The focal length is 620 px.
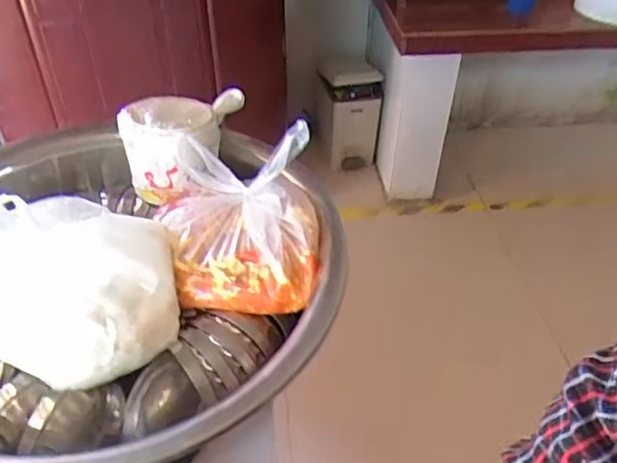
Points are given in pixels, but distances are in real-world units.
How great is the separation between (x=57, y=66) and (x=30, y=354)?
146.6 cm

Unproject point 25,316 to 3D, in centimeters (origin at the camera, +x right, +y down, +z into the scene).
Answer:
(-30.6, 9.2, 67.1)

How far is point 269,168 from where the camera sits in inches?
32.01

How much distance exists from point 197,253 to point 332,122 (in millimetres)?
1711

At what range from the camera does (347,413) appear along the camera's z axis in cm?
226.8

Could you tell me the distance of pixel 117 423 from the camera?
717 millimetres

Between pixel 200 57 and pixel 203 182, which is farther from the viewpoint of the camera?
pixel 200 57

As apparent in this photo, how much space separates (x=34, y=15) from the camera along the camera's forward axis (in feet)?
5.822

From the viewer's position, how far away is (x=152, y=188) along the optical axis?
87.2 centimetres

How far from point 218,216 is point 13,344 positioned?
0.276 m

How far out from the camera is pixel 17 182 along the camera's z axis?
1.032 metres

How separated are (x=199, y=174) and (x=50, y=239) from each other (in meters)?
0.197

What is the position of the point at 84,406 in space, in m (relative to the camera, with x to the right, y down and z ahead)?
(-0.239, 0.186, 0.664)

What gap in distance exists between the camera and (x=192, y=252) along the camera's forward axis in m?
0.768

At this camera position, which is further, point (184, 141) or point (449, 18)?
point (449, 18)

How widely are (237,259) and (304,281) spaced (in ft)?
0.282

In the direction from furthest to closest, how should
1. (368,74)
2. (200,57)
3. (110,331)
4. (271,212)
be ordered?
1. (368,74)
2. (200,57)
3. (271,212)
4. (110,331)

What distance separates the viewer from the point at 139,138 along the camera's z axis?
841 millimetres

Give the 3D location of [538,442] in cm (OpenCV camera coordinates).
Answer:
(15.4, 14.1, 42.0)

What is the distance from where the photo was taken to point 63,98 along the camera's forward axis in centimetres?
196.7

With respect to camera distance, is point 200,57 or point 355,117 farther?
point 355,117

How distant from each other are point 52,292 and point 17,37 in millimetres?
1406

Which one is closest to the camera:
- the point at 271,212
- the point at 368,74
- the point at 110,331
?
the point at 110,331
